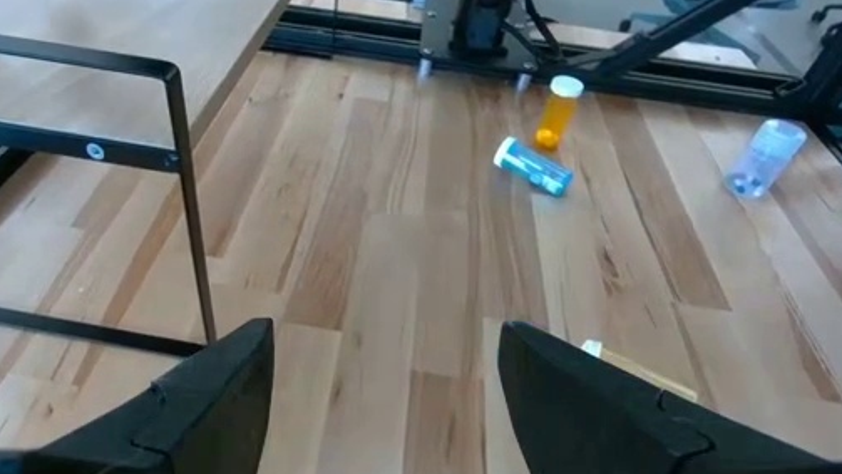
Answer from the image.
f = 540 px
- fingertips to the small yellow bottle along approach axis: 39.0 centimeters
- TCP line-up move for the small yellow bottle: Right by 17.6 centimeters; up by 3.0 centimeters
